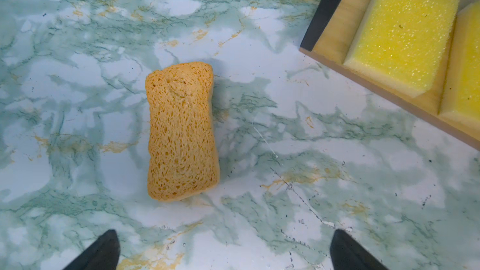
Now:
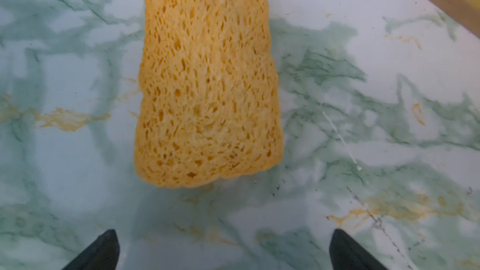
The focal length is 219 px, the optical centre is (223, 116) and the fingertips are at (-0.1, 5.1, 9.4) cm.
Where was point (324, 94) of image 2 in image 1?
[253, 117]
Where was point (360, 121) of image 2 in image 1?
[275, 130]
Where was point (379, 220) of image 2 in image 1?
[290, 185]
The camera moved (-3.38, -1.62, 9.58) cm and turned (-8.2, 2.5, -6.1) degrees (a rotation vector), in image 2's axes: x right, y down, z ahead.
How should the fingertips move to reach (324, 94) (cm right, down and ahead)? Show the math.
Same point in image 1: (253, 117)
Lens distortion: small
Corrected for the turn = (253, 117) rotated by (8.2, -2.5, 6.1) degrees = (245, 88)
Parallax in x = 245 - 324 = -79 px
Pixels from centre = 245 - 223 = 22 px
Depth = (focal length * move right - pixels from centre * move ahead) / parallax = (219 * (-3.38) - 22 * 9.58) / (-79) = (-740.22 - 210.76) / (-79) = -950.98 / (-79) = 12.0 cm
Right of the camera = (x - centre x) * depth / focal length = (324 - 223) * 12.0 / 219 = 5.5 cm
Down from the camera = (y - centre y) * depth / focal length = (94 - 116) * 12.0 / 219 = -1.2 cm
From the fingertips = (right, down, depth) - fingertips = (5.5, -1.2, 12.0) - (-0.1, 5.1, 9.4) = (5.6, -6.3, 2.6) cm
Between the fingers? no
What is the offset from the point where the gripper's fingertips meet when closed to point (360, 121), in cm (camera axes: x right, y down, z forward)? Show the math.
Same point in image 1: (275, 130)
Lens distortion: small
Corrected for the turn = (275, 130) rotated by (8.2, -2.5, 6.1) degrees = (265, 104)
Parallax in x = 265 - 360 = -95 px
Pixels from centre = 265 - 223 = 42 px
Depth = (focal length * move right - pixels from centre * move ahead) / parallax = (219 * (-3.38) - 42 * 9.58) / (-95) = (-740.22 - 402.36) / (-95) = -1142.58 / (-95) = 12.0 cm
Right of the camera = (x - centre x) * depth / focal length = (360 - 223) * 12.0 / 219 = 7.5 cm
Down from the camera = (y - centre y) * depth / focal length = (121 - 116) * 12.0 / 219 = 0.3 cm
From the fingertips = (right, down, depth) - fingertips = (7.5, 0.3, 12.0) - (-0.1, 5.1, 9.4) = (7.6, -4.8, 2.6) cm
Between the fingers? no
